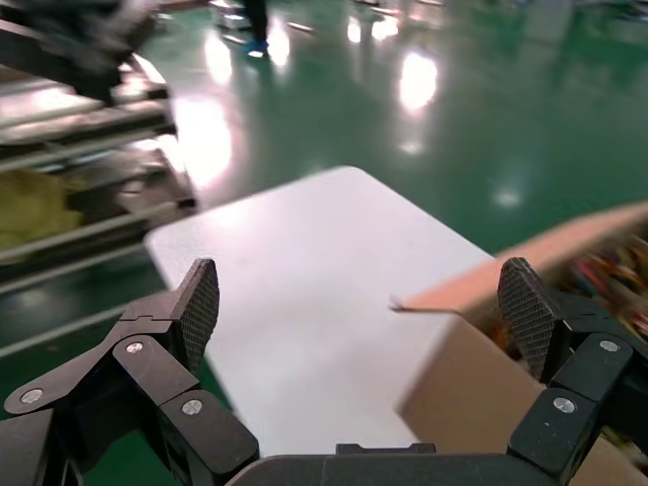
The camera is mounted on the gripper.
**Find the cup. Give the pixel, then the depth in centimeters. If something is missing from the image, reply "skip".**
skip

